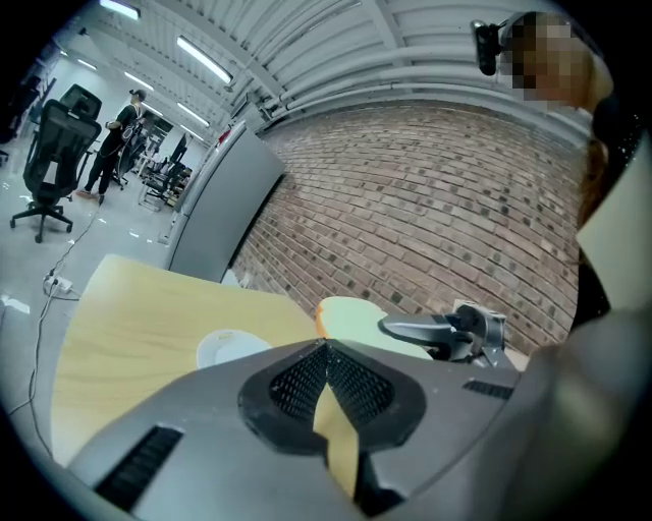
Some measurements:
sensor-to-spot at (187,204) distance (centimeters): 92
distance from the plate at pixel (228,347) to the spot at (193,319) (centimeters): 10
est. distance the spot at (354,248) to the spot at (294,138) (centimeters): 182
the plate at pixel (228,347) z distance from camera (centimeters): 23
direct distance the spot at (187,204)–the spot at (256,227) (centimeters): 63
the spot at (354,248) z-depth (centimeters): 79
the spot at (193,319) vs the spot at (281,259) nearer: spot at (193,319)
